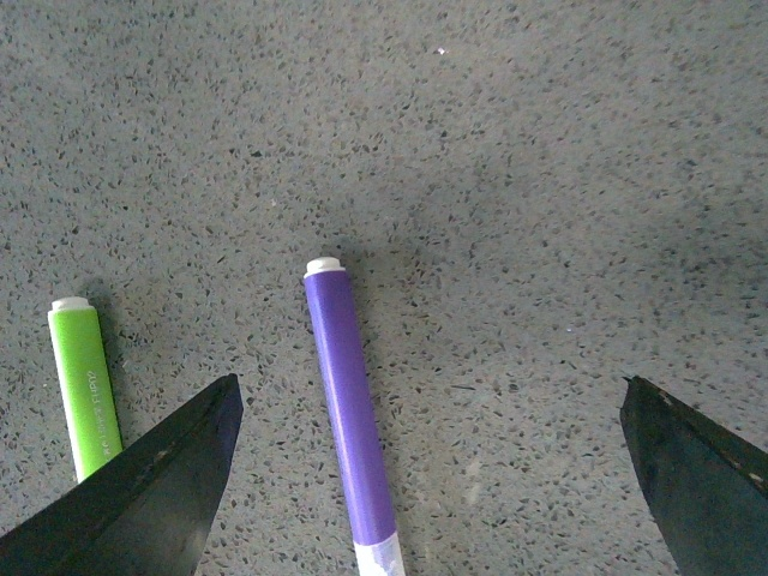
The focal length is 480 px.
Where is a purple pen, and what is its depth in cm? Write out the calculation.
Position in the image: (327, 281)
Edges: (331, 422), (374, 414)
Size in pixels = √((374 - 331)² + (422 - 414)²) = 44 px
Physical size ≈ 1.5 cm
Distance = focal length × physical size / size in pixels = 480 × 1.5 / 44 = 16.4 cm
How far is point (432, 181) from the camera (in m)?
0.176
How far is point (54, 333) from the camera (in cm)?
17.3
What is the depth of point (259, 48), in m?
0.190
